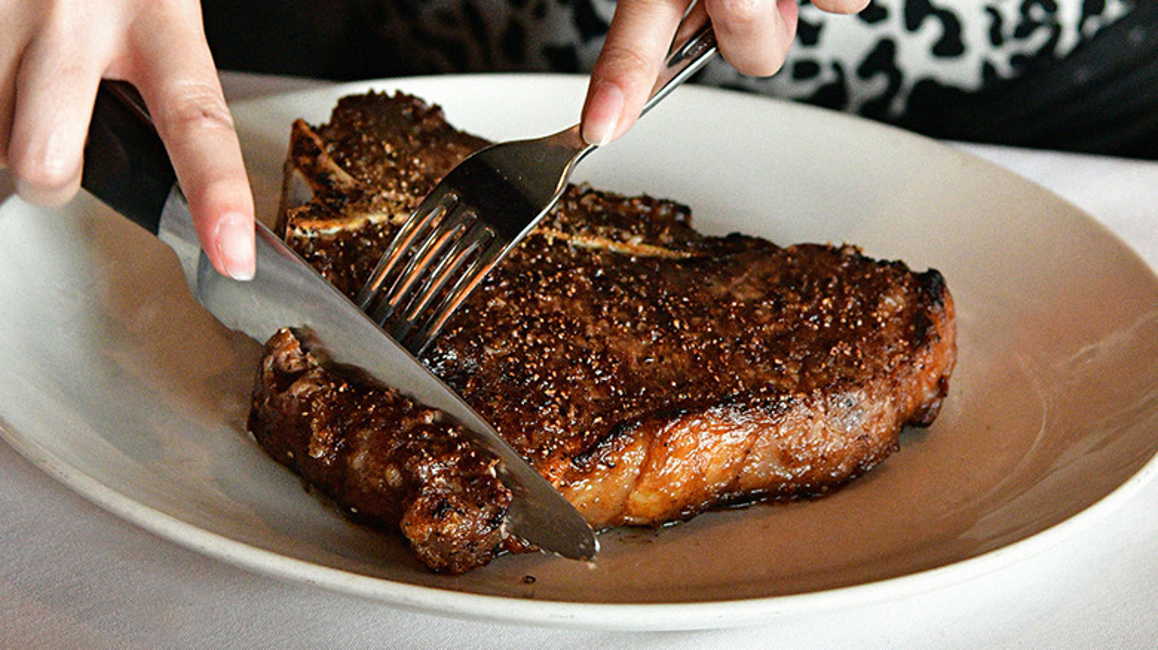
**Question:** Compute the depth of the steak knife at (300, 304) in camera coordinates. Roughly is fine. Tell me briefly.
**Answer:** The steak knife at (300, 304) sits about 38cm away.

**Question:** Are the camera and the fork at (486, 217) separated by more than 17cm? Return a boolean.
**Answer:** True

**Question:** how far away is the steak knife at (300, 304) from the fork at (486, 217)
Roughly is fine. Tell me briefly.
**Answer:** It's about 5cm.

**Question:** What's the camera depth reading for the spot at (109, 178)? Roughly is fine. Tell me briefly.
**Answer:** About 37cm from the camera.

**Question:** Depth to the grilled steak at (607, 343), please. Roughly is fine. Tell me briefly.
**Answer:** Around 41cm.

